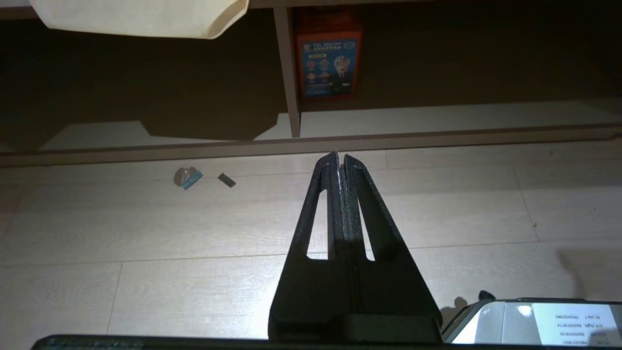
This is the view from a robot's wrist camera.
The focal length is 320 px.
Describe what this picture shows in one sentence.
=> A black gripper with its two fingers close together points over a pale plank floor toward a low open shelf with a red and blue box in it, and two small items lie on the floor.
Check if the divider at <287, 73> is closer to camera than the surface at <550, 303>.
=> No
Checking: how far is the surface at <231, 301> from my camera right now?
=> 66.1 centimeters
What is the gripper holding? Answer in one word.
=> Nothing
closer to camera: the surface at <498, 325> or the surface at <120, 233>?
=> The surface at <498, 325>
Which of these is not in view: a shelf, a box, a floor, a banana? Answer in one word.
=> Banana
